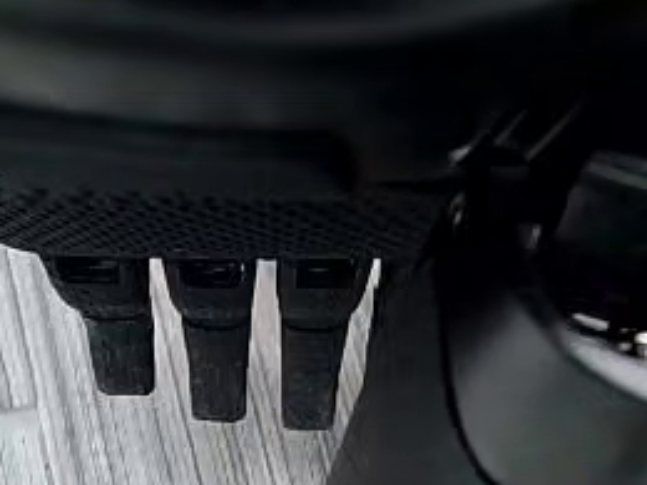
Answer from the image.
The camera is separated from the point at [349, 190] by 2.7 inches.
The camera sees the point at [8, 172] at a depth of 2.7 inches.
The range from the camera to the point at [63, 240] is 3.6 inches.
The vector from the point at [638, 252] to the point at [8, 172] has a length of 2.1 inches.
Along the camera's viewing axis, the point at [289, 11] is 2.1 inches out.
The point at [379, 429] is at a depth of 2.6 inches.
